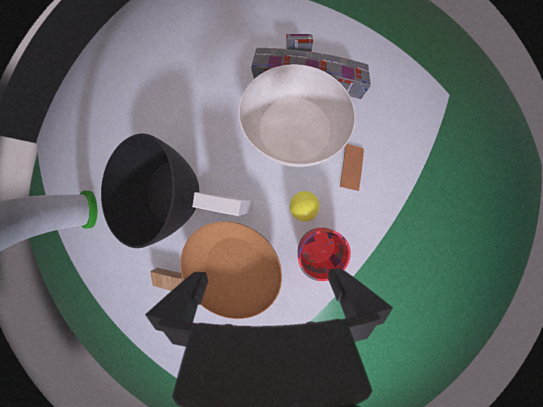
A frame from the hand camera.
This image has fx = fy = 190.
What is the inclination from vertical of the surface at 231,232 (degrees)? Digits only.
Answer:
52
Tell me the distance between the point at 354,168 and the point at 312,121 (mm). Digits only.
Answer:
92
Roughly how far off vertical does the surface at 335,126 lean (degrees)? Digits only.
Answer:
23
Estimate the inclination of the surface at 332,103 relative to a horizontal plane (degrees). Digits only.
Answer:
72
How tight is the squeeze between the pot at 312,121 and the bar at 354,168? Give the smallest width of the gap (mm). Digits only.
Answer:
23
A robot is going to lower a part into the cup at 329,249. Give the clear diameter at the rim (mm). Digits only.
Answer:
58
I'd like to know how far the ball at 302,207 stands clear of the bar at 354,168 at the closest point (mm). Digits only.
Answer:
43
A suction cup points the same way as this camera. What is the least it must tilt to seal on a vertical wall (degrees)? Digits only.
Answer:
86
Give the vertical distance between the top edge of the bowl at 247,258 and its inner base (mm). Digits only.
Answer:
36
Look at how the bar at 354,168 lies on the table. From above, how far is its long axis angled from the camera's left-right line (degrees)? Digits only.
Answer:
79
